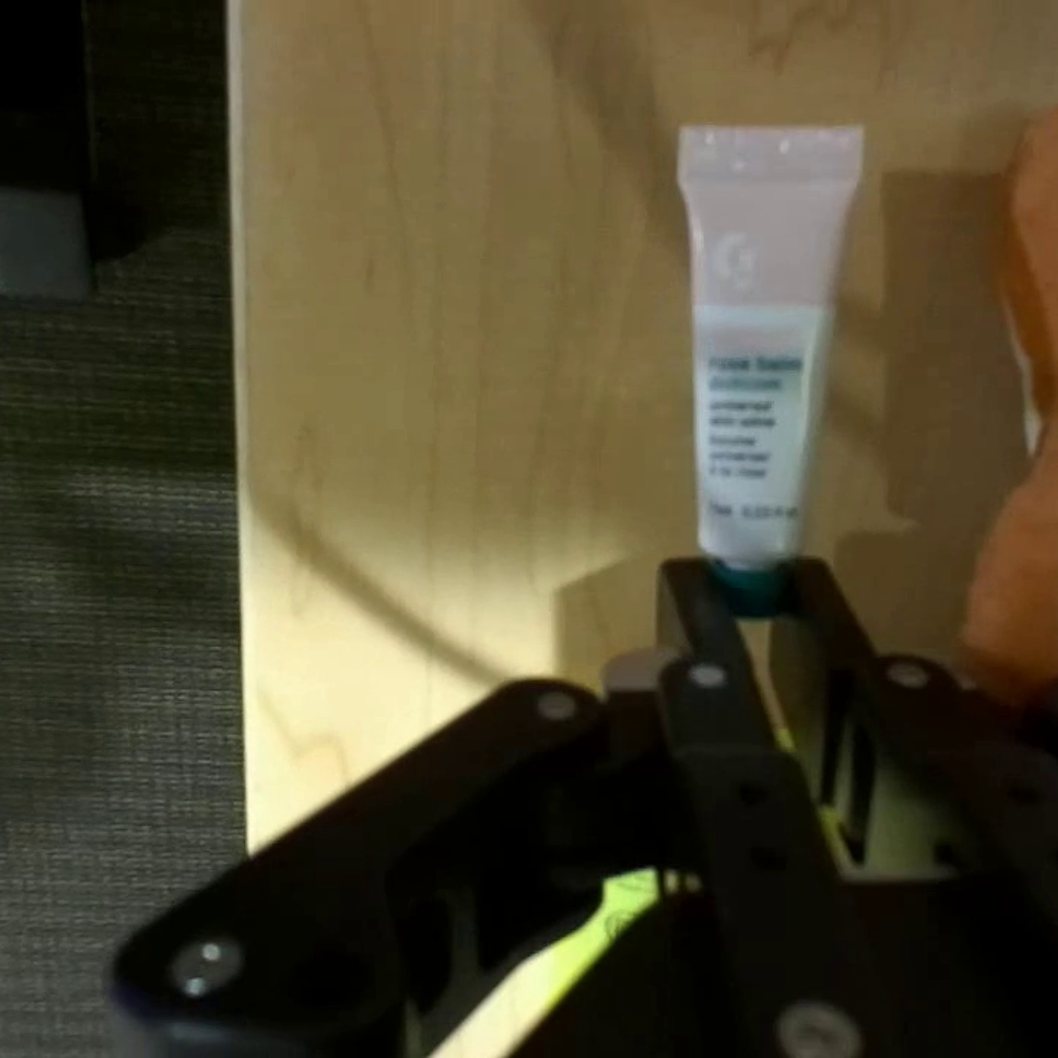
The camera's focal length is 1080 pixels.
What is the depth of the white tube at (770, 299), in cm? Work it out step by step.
Actual span ≈ 6.0 cm
Opposite edges: (770, 128), (770, 563)
Apparent span = 563 - 128 = 435 px
Distance from the camera = focal length * actual span / apparent span = 1080 * 6.0 / 435 = 14.9 cm
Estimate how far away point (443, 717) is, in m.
0.21
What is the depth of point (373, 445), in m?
0.19
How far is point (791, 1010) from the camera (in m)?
0.07
